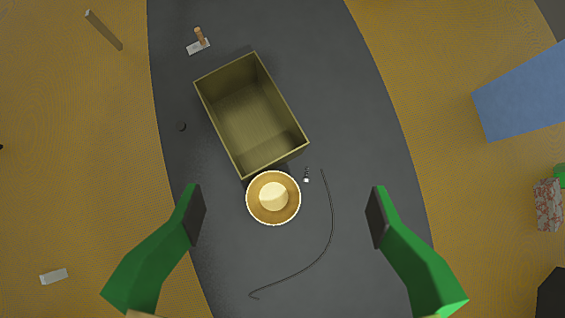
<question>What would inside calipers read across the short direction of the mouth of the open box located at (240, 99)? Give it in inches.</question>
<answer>5.3</answer>
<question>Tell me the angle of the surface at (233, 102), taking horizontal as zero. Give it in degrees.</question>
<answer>0</answer>
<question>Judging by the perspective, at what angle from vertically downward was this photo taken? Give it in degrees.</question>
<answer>8</answer>
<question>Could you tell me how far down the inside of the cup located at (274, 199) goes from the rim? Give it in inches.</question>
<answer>5.2</answer>
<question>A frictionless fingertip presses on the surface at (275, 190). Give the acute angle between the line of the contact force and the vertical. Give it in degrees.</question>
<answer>0</answer>
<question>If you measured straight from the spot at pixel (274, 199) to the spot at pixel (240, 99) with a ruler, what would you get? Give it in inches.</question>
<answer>10.0</answer>
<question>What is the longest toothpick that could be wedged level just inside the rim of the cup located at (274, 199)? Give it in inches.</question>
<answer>3.7</answer>
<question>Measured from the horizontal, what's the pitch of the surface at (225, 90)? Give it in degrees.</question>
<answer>90</answer>
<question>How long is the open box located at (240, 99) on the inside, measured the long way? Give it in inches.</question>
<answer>8.3</answer>
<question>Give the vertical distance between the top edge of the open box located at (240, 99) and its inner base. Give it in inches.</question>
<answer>5.4</answer>
